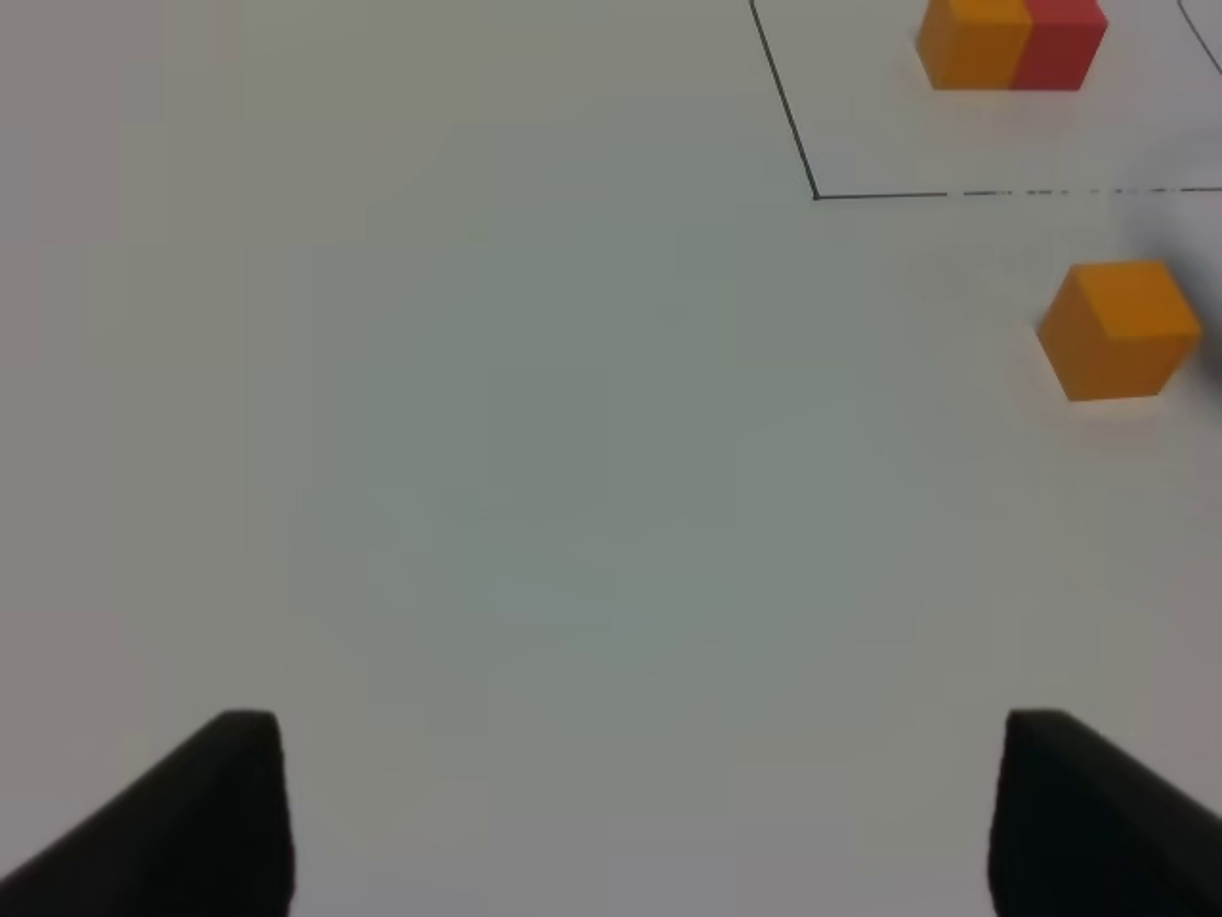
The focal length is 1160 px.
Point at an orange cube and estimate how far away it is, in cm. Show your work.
Location: (1117, 329)
Edge pixels: (1039, 334), (1199, 325)
Apparent size = √((1199 − 1039)² + (334 − 325)²) = 160 px
Real size ≈ 5.1 cm
Distance = focal length × real size / apparent size = 1160 × 5.1 / 160 = 37.0 cm
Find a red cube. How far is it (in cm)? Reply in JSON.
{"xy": [1066, 33], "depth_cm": 48.4}
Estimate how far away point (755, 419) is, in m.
0.375
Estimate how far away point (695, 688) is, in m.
0.308
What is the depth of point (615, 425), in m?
0.370
